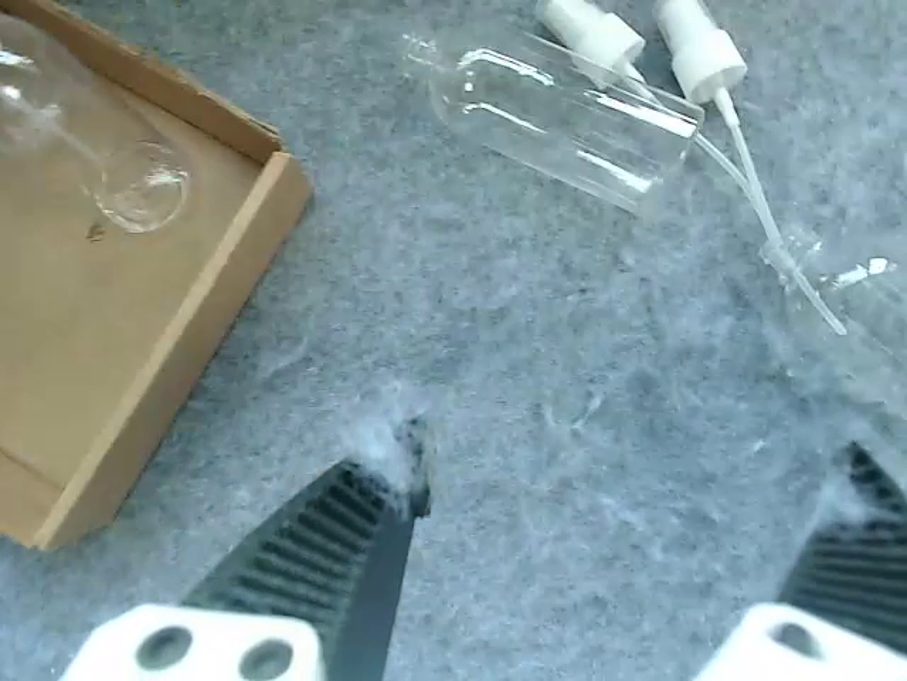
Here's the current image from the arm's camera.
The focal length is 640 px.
Operator: Jaw opening for the bottle near (515, 92)? Report lengths in cm. Format: JSON
Robot: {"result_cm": 5}
Operator: If you measured the bottle near (515, 92) with a tape, what would you get along its longest side? Report lengths in cm. Format: JSON
Robot: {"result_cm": 12}
Operator: how far apart the bottle near (515, 92) and the cardboard box near (118, 319)
Report lengths in cm. Format: JSON
Robot: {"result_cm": 18}
